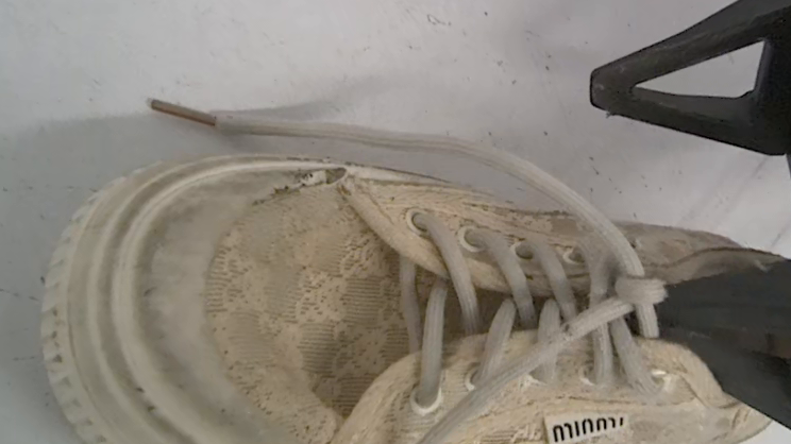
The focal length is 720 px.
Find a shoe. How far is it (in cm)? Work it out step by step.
Position in the image: (284, 308)
Edges: (44, 323), (711, 377)
Span in the image = sqrt((711 - 44)^2 + (377 - 323)^2) = 669 px
Real span ≈ 17.2 cm
Depth = focal length * real span / span in the image = 720 * 17.2 / 669 = 18.5 cm
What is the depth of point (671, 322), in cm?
18.6
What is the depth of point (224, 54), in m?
0.232
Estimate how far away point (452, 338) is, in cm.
19.2
